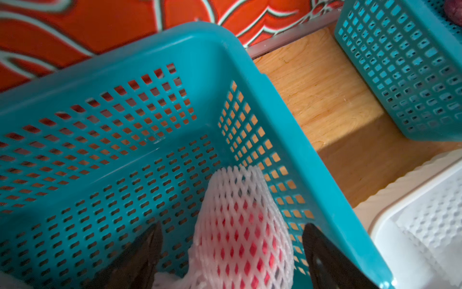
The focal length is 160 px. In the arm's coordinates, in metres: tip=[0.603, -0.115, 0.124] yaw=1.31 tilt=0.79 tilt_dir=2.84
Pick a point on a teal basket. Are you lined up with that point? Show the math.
Teal basket: at (398, 39)
Where the gripper would land, going straight down: (232, 224)
Error right in the image ~ 0.182 m
Error up in the image ~ 0.171 m
Image right, in the arm's axes = (cos(yaw), sin(yaw)) = (cos(1.31), sin(1.31)) = (0.258, 0.966)
Image up, in the arm's axes = (-sin(yaw), cos(yaw)) = (-0.966, 0.258)
Move = error right * image right + error up * image up = 0.182 * (0.258, 0.966) + 0.171 * (-0.966, 0.258) = (-0.118, 0.220) m
New position = tip + move = (0.603, -0.115) + (-0.118, 0.220) = (0.485, 0.105) m
Length of the move = sqrt((-0.118)**2 + 0.220**2) = 0.250 m
Lined up (within 0.02 m)? 0.250 >= 0.02, so no
